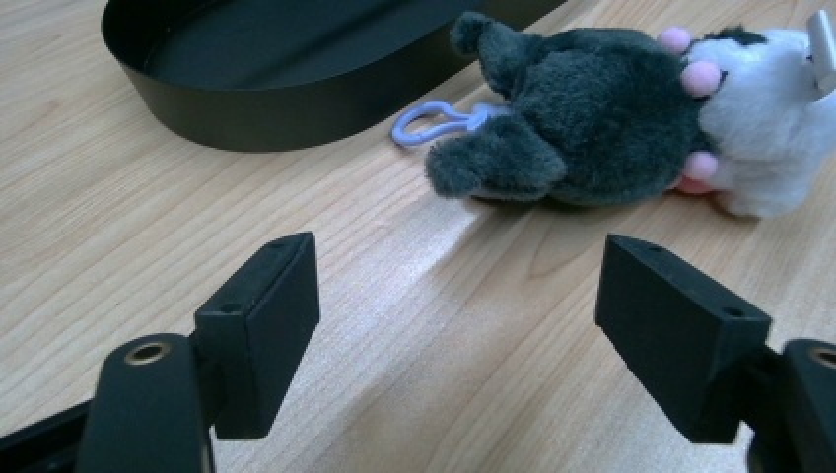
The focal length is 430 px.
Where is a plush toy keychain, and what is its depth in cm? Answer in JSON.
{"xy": [637, 115], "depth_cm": 12.6}
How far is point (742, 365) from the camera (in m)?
0.064
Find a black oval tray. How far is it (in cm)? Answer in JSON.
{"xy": [263, 73], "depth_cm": 20.7}
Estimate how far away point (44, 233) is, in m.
0.158
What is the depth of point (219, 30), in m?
0.229
